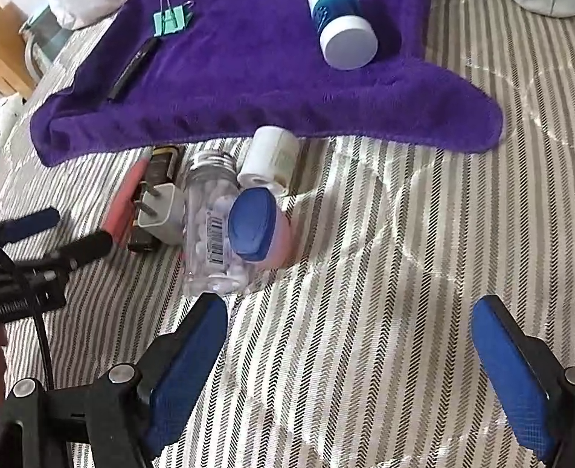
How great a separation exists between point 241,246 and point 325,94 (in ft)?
0.29

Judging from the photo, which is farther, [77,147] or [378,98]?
[77,147]

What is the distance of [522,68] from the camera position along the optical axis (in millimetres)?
189

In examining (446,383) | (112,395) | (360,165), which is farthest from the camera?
(360,165)

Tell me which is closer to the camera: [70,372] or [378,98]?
[378,98]

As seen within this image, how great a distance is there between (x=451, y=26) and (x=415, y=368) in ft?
0.77

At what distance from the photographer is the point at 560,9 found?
0.18 metres

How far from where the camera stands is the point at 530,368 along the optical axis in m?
0.07

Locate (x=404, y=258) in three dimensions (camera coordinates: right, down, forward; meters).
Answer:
(0.057, 0.013, 0.176)

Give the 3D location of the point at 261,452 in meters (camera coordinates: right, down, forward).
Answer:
(-0.017, 0.110, 0.165)

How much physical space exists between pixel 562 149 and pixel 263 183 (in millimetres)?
172

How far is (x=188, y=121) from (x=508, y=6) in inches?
10.18

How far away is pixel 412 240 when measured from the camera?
0.18 m

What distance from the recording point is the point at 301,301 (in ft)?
0.62

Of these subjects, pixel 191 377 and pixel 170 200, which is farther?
pixel 170 200

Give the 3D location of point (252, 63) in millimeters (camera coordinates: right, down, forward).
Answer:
(-30, -130, 266)

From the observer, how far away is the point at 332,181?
0.21 metres

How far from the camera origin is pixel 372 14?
244 millimetres

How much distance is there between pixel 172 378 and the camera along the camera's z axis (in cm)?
8.1

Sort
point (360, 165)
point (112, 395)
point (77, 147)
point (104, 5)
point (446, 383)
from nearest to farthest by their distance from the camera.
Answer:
point (112, 395) < point (446, 383) < point (360, 165) < point (77, 147) < point (104, 5)

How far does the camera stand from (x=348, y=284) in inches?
7.17

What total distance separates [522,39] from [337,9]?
13.5cm

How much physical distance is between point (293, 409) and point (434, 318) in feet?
0.27
